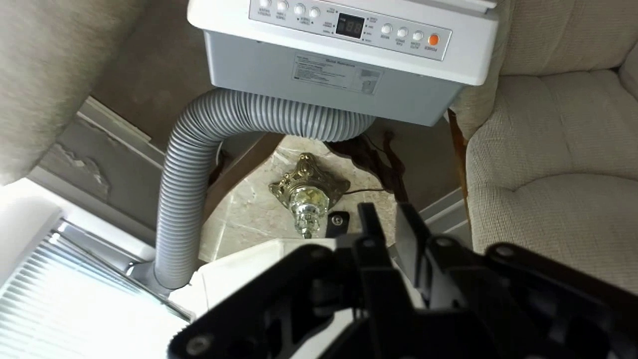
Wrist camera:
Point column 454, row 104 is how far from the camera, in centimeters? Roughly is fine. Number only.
96
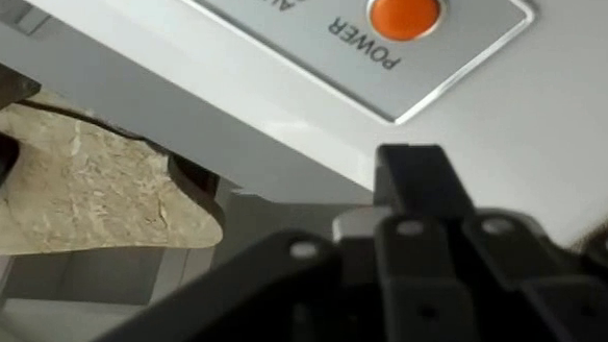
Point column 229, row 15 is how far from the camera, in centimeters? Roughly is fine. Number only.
18
